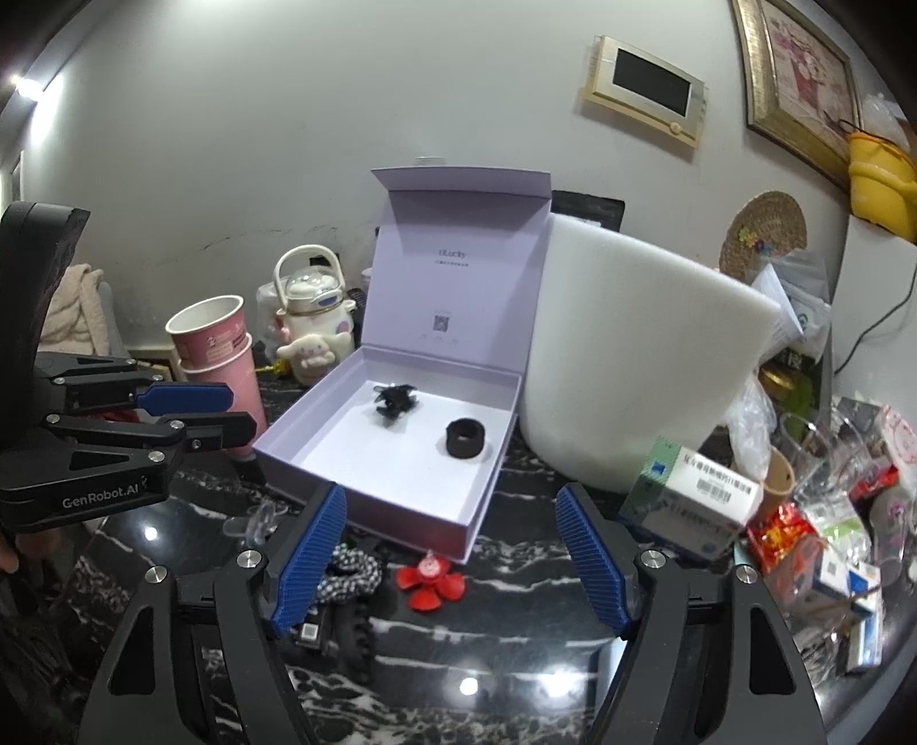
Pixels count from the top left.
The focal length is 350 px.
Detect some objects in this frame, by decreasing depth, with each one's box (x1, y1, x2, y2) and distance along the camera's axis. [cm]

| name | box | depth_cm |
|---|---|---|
| black plastic part | [374, 384, 417, 422] | 42.4 |
| white kettle-shaped bottle | [273, 244, 355, 385] | 41.7 |
| lavender gift box | [254, 167, 551, 563] | 41.4 |
| black ring | [446, 418, 485, 459] | 39.6 |
| pink paper cup | [165, 295, 247, 371] | 26.2 |
| white foam roll | [520, 215, 779, 493] | 26.0 |
| green and white box | [619, 437, 763, 561] | 24.0 |
| black and white rope | [313, 543, 383, 605] | 23.0 |

